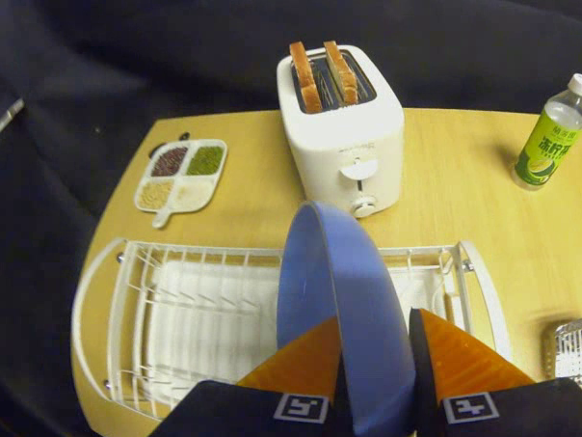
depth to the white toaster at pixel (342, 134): 28.8 centimeters
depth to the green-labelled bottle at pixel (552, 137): 27.8 centimeters
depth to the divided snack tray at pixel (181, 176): 51.4 centimeters
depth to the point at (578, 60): 37.7 centimeters
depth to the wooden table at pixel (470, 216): 37.4 centimeters
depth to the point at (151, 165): 54.7 centimeters
